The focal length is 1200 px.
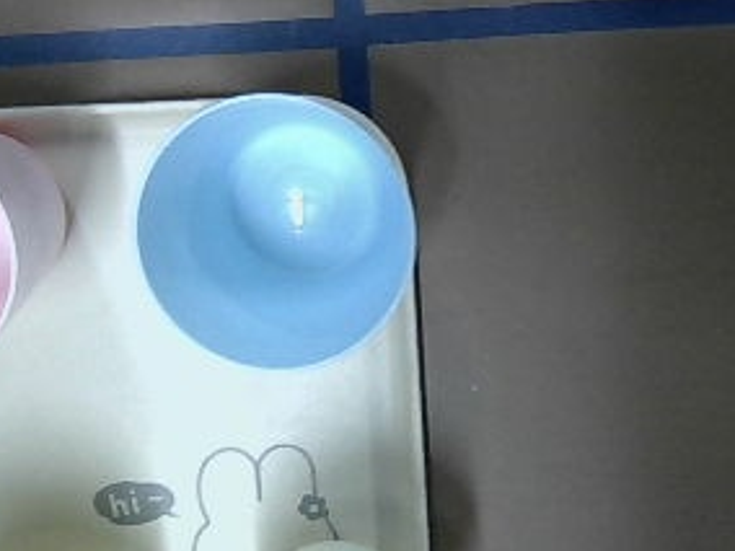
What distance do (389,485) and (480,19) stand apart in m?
0.165

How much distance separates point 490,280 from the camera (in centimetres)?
41.3

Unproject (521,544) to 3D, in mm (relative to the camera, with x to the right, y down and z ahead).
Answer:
(56, 97, 430)

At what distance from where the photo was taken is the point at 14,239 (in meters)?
0.331

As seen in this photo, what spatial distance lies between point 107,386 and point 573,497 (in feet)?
0.554

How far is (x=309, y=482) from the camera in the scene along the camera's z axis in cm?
42.8

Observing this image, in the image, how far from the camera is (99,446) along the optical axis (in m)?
0.429

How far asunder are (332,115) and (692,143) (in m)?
0.132

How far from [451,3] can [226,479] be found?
183 mm

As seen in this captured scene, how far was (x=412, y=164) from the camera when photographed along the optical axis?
0.407 metres

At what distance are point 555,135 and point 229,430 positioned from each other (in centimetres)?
15.3

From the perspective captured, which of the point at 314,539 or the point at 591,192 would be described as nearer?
the point at 591,192

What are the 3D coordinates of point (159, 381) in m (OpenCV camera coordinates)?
(-0.072, 0.037, 0.424)

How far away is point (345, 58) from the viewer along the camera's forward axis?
40.1 cm

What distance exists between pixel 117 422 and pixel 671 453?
0.196 metres

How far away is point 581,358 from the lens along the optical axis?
1.366 feet

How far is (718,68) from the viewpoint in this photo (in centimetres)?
39.5

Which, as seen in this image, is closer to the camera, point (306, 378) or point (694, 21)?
point (694, 21)

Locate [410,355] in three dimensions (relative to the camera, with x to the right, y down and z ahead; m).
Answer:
(0.015, 0.028, 0.415)

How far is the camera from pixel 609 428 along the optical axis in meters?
0.420
